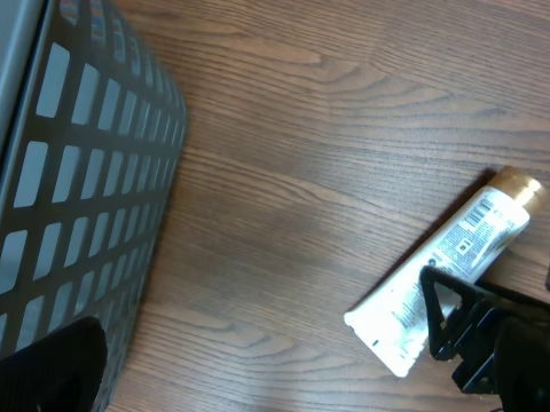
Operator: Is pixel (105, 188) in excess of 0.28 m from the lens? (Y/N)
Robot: N
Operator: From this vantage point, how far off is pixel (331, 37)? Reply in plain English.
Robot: It's 0.359 m away.
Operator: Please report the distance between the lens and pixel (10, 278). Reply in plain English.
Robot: It's 0.154 m away.
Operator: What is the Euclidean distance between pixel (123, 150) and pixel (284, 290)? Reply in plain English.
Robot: Straight line: 0.222 m.
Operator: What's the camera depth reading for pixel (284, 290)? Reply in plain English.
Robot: Roughly 0.380 m from the viewpoint.
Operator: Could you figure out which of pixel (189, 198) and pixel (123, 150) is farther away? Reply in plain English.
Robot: It would be pixel (189, 198).
